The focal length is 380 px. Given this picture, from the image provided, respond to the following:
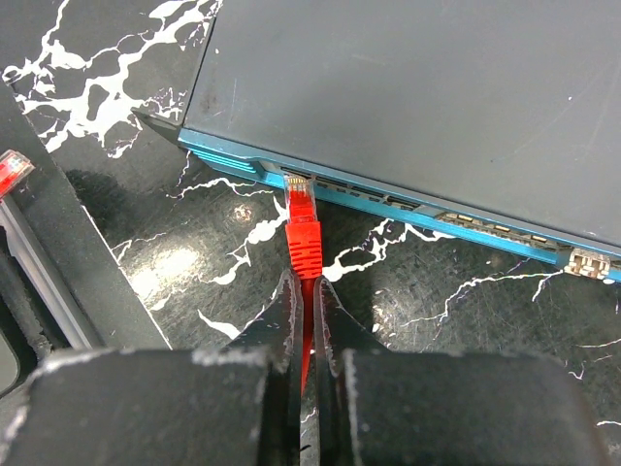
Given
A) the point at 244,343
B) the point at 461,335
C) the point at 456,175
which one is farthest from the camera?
the point at 461,335

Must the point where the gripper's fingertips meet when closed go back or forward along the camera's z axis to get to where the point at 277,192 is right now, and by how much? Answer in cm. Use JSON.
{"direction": "forward", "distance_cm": 2.2}

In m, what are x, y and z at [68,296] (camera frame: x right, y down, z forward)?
(-0.115, 0.028, 0.176)

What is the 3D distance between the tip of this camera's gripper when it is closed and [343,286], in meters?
0.023

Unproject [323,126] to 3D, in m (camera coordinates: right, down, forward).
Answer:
(0.003, -0.037, 0.128)

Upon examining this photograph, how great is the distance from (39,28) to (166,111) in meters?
0.076

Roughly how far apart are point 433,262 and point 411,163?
0.057 metres

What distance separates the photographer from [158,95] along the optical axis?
17.6 centimetres

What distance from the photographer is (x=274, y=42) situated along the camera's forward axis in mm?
130

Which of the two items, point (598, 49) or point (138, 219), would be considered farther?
point (138, 219)

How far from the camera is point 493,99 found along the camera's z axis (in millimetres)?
126

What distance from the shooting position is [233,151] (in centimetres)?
12.9

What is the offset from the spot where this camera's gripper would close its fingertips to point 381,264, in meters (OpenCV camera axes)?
(0.031, -0.007, 0.018)

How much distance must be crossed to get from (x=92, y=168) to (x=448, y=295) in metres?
0.172

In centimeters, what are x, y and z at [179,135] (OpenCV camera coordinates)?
(-4.6, -3.5, 13.0)

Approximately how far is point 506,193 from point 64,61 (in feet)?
0.666

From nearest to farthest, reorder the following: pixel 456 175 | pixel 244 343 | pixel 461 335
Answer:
pixel 244 343 → pixel 456 175 → pixel 461 335

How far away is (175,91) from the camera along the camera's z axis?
0.176 meters

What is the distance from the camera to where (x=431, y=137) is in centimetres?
12.6

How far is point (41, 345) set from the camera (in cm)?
16.9

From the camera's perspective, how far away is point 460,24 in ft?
0.419

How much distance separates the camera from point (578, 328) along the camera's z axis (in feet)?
0.530

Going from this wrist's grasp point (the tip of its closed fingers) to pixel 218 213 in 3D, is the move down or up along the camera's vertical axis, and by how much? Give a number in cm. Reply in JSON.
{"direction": "up", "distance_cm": 3.0}

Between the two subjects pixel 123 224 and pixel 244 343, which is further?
pixel 123 224

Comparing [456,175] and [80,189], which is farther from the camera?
[80,189]

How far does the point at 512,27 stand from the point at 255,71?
0.088 metres

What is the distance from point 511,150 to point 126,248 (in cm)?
16.2
